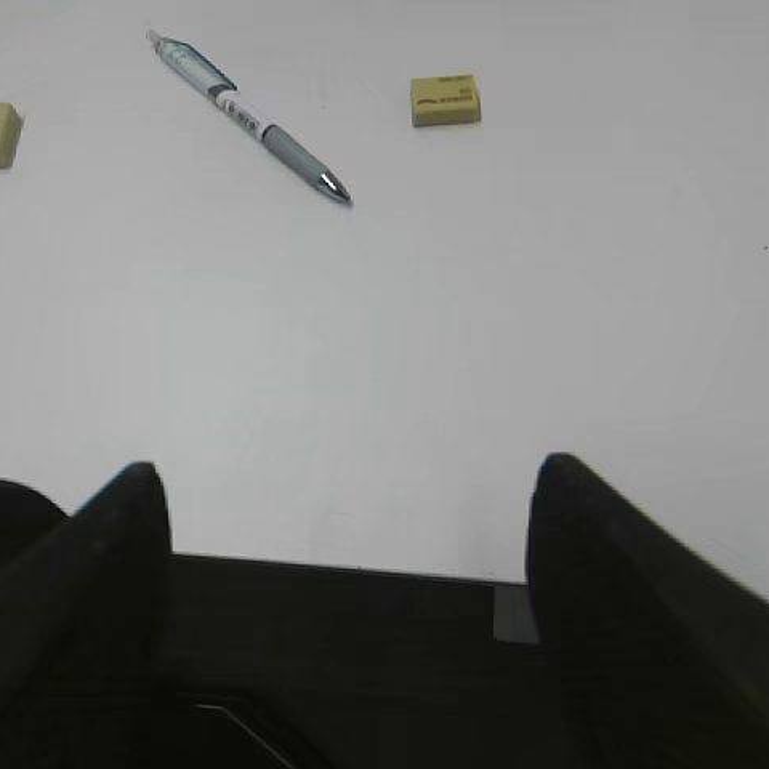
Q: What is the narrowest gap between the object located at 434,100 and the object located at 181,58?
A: 5 centimetres
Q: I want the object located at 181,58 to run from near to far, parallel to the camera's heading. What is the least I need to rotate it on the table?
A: 45 deg
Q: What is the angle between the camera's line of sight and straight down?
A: 20 deg
